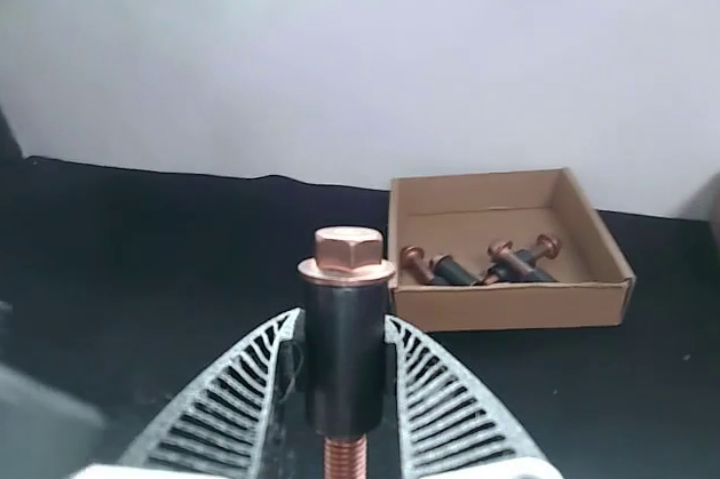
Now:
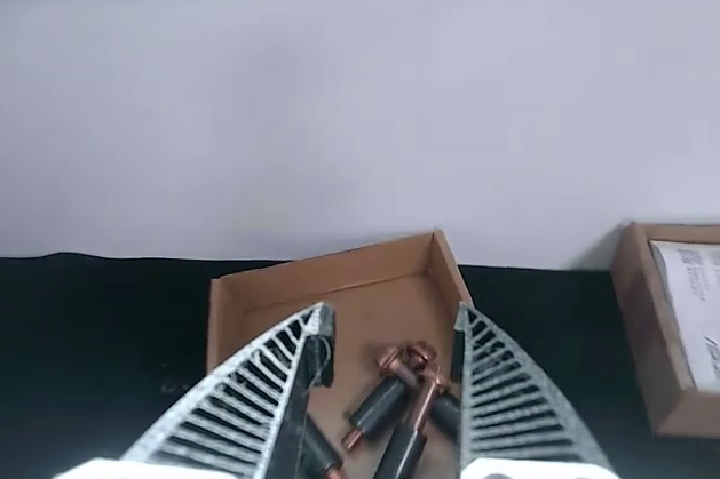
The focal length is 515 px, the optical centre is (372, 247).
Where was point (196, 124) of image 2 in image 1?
[410, 62]
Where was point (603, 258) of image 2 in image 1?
[702, 209]
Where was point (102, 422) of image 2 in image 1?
[297, 263]
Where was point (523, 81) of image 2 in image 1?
[644, 38]
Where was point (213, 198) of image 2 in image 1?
[403, 126]
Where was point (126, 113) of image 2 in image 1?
[368, 52]
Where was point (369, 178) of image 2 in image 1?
[520, 115]
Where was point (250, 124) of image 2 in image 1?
[446, 64]
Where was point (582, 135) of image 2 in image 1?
[686, 86]
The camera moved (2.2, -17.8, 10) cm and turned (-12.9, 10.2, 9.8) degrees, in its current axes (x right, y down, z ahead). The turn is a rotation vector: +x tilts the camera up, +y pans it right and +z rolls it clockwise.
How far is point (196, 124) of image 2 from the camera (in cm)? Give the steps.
In image 1: (410, 62)
Lens distortion: small
Corrected for the turn = (410, 62) rotated by (12.9, -10.2, -9.8) degrees = (270, -81)
Shift in y = -81 - 124 = -205 px
Pixels from centre = -81 - 247 = -328 px
Depth = (focal length * move down - pixels from centre * move ahead) / shift = (515 * (-17.8) - (-328) * 10) / (-205) = (-9167 - (-3280)) / (-205) = -5887 / (-205) = 28.7 cm
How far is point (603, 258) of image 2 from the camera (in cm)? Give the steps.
In image 1: (702, 209)
Lens distortion: small
Corrected for the turn = (702, 209) rotated by (12.9, -10.2, -9.8) degrees = (578, 51)
Shift in y = 51 - 258 = -207 px
Pixels from centre = 51 - 247 = -196 px
Depth = (focal length * move down - pixels from centre * move ahead) / shift = (515 * (-17.8) - (-196) * 10) / (-207) = (-9167 - (-1960)) / (-207) = -7207 / (-207) = 34.8 cm
